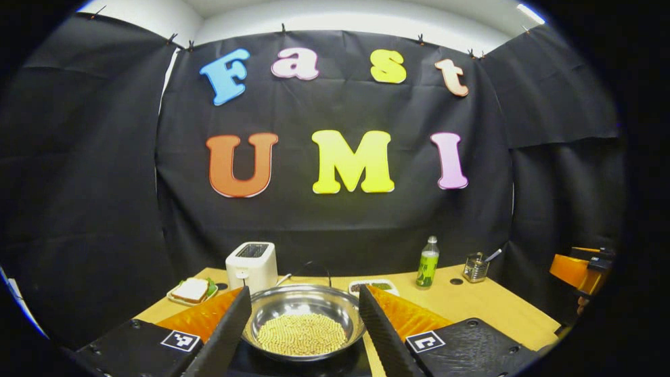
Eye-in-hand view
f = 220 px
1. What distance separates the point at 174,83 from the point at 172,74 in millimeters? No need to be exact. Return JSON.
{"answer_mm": 92}
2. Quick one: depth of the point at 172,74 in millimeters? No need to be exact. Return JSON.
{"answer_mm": 770}
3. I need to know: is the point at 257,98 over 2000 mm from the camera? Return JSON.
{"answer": false}
